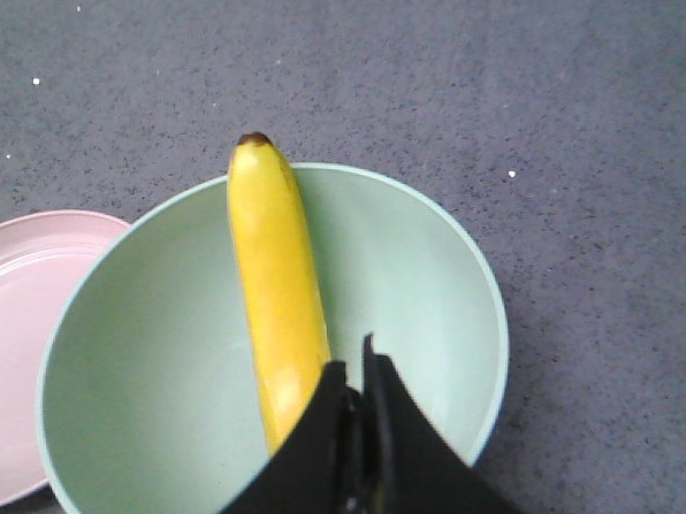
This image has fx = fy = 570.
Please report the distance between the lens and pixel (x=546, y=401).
12 inches
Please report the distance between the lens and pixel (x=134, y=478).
10 inches
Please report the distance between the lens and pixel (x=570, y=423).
12 inches
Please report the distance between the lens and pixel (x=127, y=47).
22 inches
